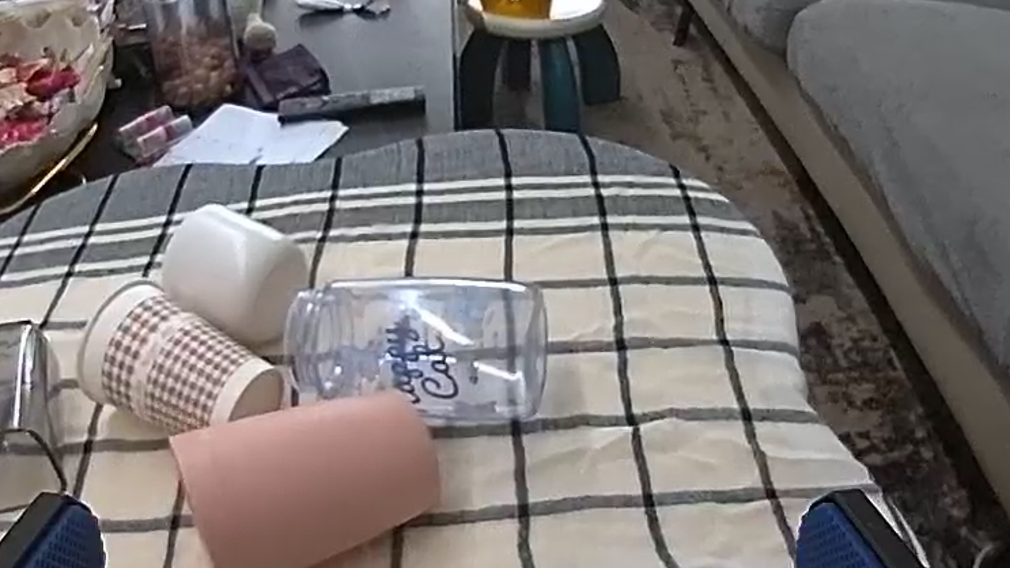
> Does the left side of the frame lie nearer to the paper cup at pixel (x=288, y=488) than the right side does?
Yes
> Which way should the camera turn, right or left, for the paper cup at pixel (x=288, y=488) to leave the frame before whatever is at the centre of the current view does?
Right
